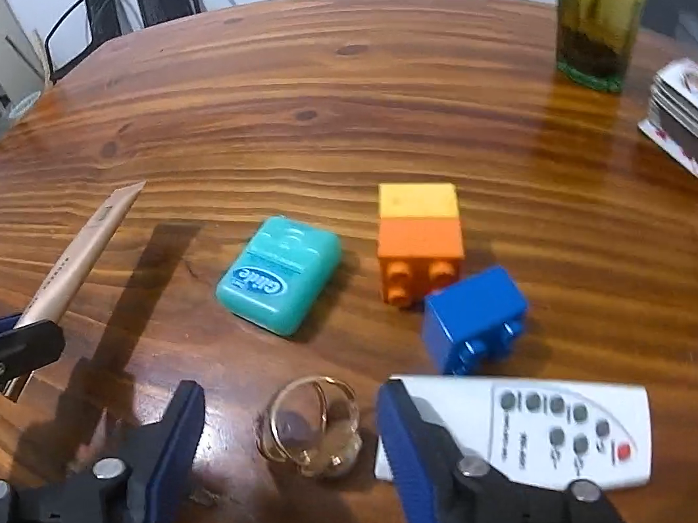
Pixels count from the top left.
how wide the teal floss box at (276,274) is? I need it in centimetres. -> About 4.0 cm.
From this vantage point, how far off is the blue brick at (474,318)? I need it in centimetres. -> Close to 11.9 cm.
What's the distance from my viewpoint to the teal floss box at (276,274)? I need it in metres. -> Estimated at 0.166 m.
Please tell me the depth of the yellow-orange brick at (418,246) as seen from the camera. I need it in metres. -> About 0.140 m from the camera.
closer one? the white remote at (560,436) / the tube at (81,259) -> the white remote
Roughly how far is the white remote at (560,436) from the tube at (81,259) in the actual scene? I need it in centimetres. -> About 21.0 cm.
